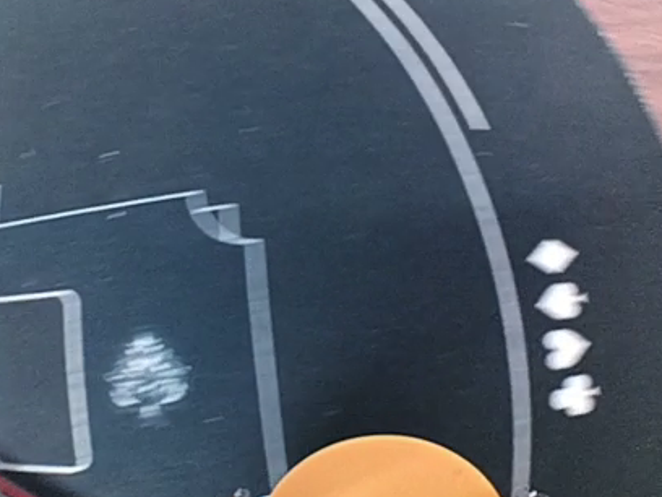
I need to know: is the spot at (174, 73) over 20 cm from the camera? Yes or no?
No.
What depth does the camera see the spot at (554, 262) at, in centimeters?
11.8 cm.
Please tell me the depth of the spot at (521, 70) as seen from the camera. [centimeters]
12.8 cm.
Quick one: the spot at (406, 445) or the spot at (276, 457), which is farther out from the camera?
The spot at (276, 457).
